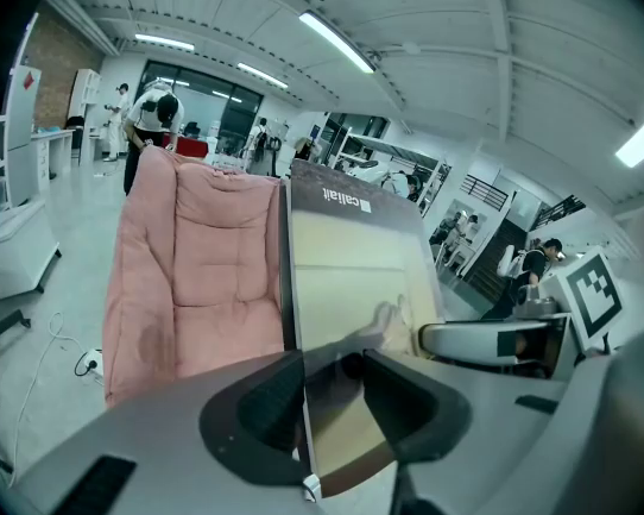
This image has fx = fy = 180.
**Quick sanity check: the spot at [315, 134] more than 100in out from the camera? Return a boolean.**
true

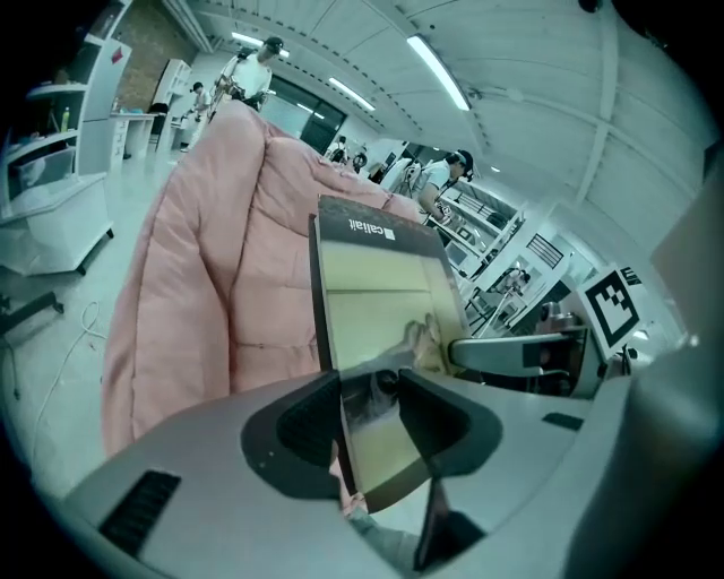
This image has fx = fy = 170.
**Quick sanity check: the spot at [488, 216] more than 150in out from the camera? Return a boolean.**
false

